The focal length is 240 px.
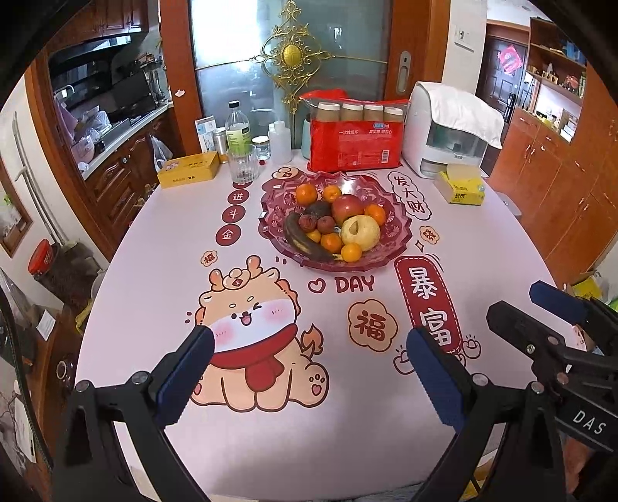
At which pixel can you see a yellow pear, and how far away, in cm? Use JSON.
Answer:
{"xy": [362, 233], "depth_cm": 39.6}

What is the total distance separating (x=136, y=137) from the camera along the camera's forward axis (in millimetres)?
1212

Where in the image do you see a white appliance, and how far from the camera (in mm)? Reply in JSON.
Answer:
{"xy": [450, 135], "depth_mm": 514}

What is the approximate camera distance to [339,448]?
23.7 cm

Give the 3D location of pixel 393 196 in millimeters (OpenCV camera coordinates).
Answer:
(176, -134, 450)

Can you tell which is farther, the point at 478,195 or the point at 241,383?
the point at 478,195

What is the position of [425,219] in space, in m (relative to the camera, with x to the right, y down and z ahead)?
(0.284, -0.103, 0.515)

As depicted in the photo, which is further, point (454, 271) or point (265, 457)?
point (454, 271)

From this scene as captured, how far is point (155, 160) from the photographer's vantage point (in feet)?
4.769

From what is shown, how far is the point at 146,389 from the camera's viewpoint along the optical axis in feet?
0.199

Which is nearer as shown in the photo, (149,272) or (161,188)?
(149,272)

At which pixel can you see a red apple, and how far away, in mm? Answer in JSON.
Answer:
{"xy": [348, 206], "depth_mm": 439}

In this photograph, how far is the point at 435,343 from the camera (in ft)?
0.293

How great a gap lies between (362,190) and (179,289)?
0.421m

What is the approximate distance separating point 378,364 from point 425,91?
65.3cm

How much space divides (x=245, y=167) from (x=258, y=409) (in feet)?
1.801

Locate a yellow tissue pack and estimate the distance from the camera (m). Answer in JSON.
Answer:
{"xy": [462, 188], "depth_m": 0.530}

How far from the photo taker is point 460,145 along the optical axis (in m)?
0.535

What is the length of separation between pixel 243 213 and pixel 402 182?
1.458 ft

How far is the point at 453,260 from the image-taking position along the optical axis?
43.6cm

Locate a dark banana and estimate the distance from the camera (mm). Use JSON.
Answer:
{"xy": [303, 239], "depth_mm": 385}

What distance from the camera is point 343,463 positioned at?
0.731 ft

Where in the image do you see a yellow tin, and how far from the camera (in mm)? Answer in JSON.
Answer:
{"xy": [189, 170], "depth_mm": 585}
